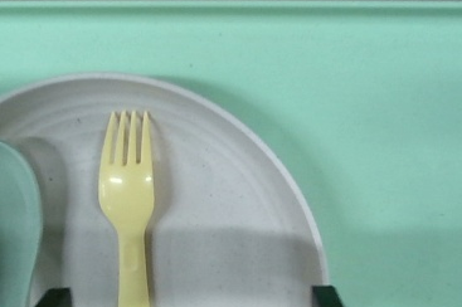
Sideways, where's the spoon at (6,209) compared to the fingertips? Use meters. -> About 0.095 meters left, I think.
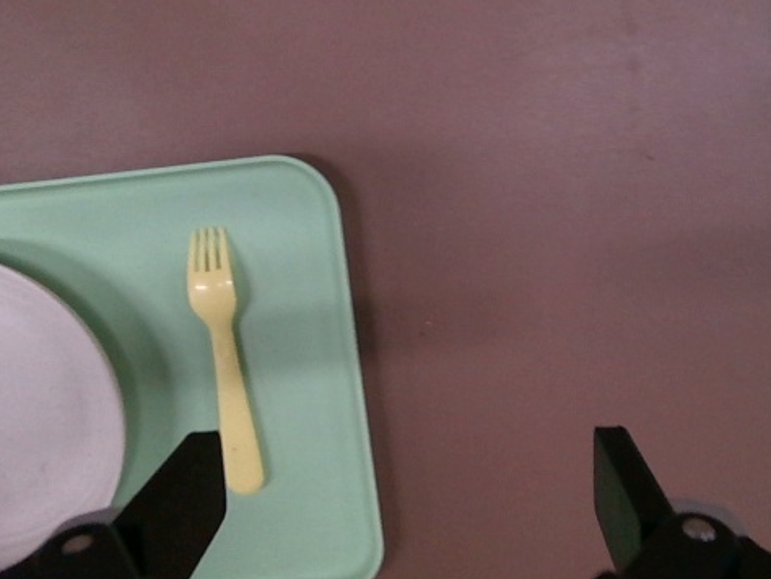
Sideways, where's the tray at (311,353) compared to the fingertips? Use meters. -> About 0.068 meters left, I think.
